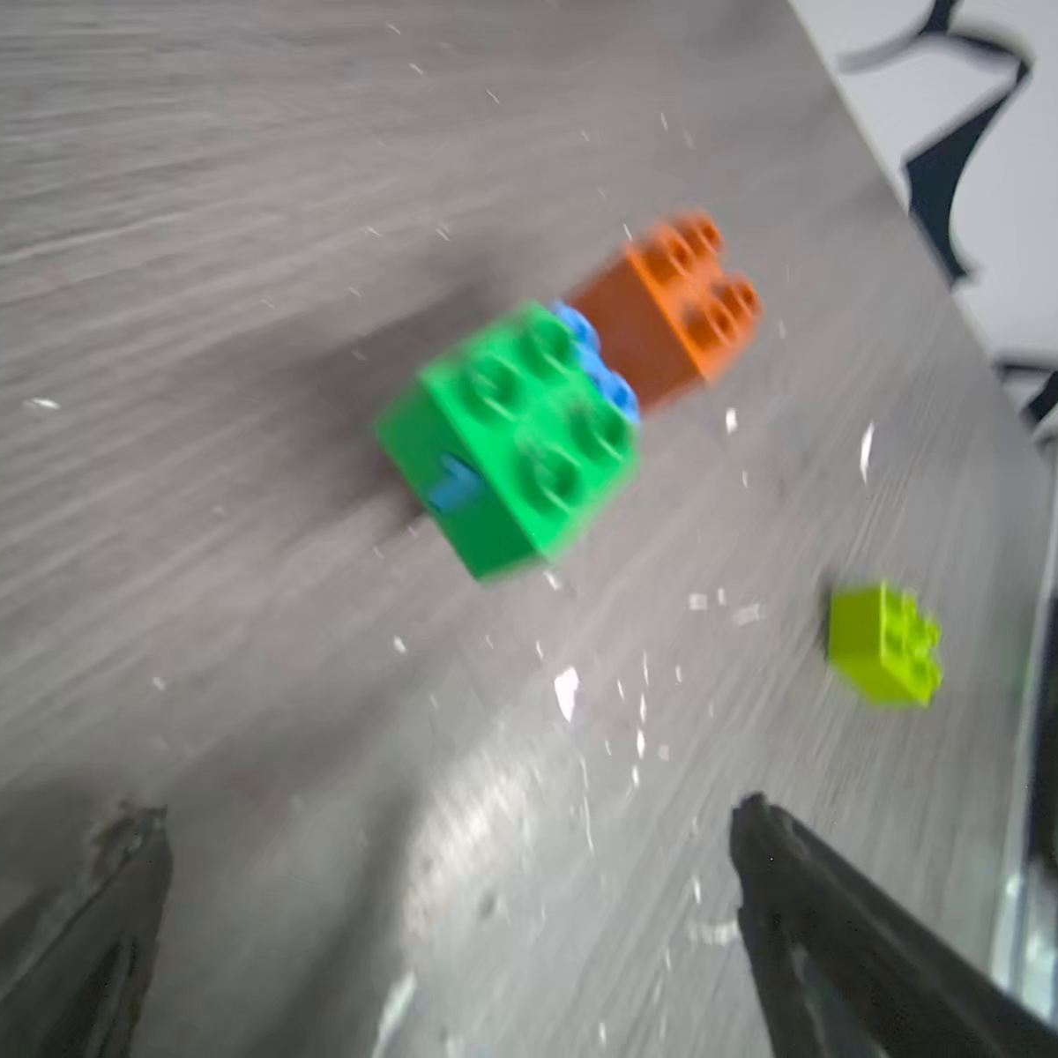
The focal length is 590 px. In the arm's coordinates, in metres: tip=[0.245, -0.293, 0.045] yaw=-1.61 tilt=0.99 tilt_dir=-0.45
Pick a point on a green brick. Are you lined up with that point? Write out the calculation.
Green brick: at (510, 440)
Going straight down, the gripper lands at: (372, 831)
Error right in the image ≈ -0.006 m, after correcting for the viewing angle (in raw pixels, the point is right of the landing spot)
Error up in the image ≈ 0.053 m
Image right, in the arm's axes = (cos(yaw), sin(yaw)) = (cos(-1.61), sin(-1.61)) = (-0.039, -0.999)
Image up, in the arm's axes = (-sin(yaw), cos(yaw)) = (0.999, -0.039)
Move = error right × image right + error up × image up = -0.006 × (-0.039, -0.999) + 0.053 × (0.999, -0.039) = (0.053, 0.004) m
Goal = tip + move = (0.245, -0.293) + (0.053, 0.004) = (0.298, -0.289) m
Distance to move = √(0.053² + 0.004²) = 0.053 m
Lined up (within 0.02 m)? 0.053 ≥ 0.02, so no
